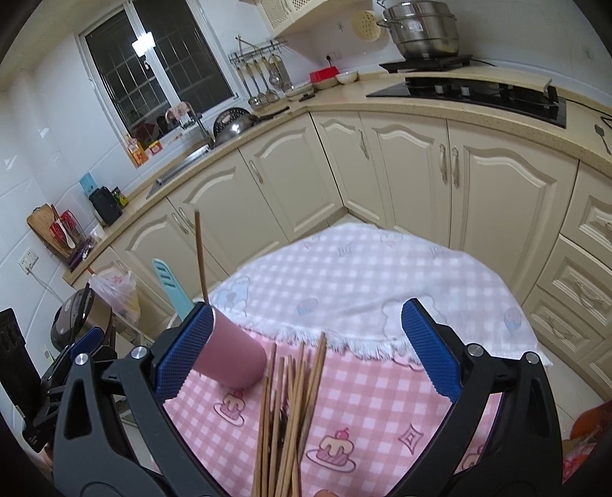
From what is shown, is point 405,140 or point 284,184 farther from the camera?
point 284,184

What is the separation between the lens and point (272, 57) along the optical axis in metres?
1.376

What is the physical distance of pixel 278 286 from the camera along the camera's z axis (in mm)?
370

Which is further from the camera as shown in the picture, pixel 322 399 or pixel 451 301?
pixel 451 301

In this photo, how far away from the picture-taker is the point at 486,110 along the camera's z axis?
418 mm

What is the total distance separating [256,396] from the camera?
9.56 inches

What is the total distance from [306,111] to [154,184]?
3.377 feet

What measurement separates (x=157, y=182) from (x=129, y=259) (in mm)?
526

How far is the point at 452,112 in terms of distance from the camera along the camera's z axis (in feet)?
1.601

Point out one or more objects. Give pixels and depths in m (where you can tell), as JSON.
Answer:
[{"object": "pink cup", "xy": [233, 357], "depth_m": 0.229}, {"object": "rice cooker", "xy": [76, 321]}, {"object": "white fringed cloth", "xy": [363, 279], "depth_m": 0.322}]

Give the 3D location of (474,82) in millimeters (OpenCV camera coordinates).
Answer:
(501, -462, 463)

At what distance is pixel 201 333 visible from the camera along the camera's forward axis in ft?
0.312

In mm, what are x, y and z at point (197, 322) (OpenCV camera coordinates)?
(-50, 39, 92)

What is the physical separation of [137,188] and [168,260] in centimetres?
68.3

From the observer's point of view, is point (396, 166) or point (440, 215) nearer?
point (440, 215)

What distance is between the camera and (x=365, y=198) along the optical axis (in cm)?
126.3

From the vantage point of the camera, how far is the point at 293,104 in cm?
128.0

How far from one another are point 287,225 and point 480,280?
1.233 metres
